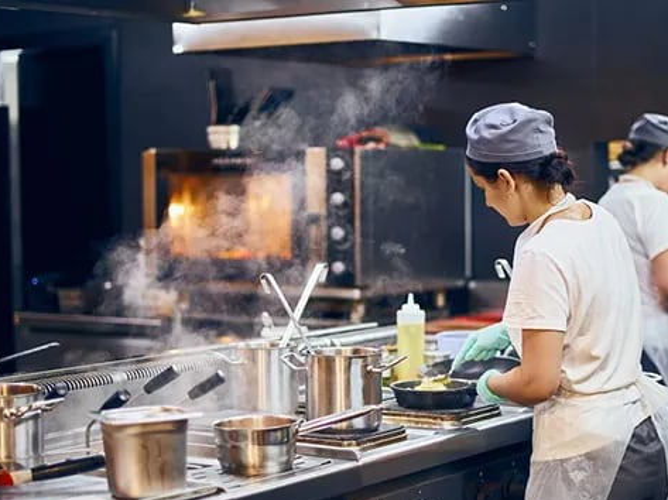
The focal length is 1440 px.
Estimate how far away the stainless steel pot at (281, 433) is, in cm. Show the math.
Edges: (213, 424), (381, 411)
Actual span ~ 38.0 cm
Apparent span = sqrt((381 - 213)**2 + (424 - 411)**2) = 169 px
Depth = focal length * actual span / apparent span = 1440 * 38.0 / 169 = 323.8 cm
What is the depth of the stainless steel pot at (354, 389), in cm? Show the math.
Edges: (290, 359), (405, 359)
Actual span ~ 30.6 cm
Apparent span = 405 - 290 = 115 px
Depth = focal length * actual span / apparent span = 1440 * 30.6 / 115 = 383.2 cm
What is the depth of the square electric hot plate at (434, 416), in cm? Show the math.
Edges: (382, 416), (500, 416)
Actual span ~ 32.2 cm
Apparent span = 500 - 382 = 118 px
Depth = focal length * actual span / apparent span = 1440 * 32.2 / 118 = 392.9 cm
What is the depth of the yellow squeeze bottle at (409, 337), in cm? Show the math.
Edges: (413, 294), (408, 380)
Actual span ~ 26.7 cm
Apparent span = sqrt((413 - 408)**2 + (380 - 294)**2) = 86 px
Depth = focal length * actual span / apparent span = 1440 * 26.7 / 86 = 447.1 cm
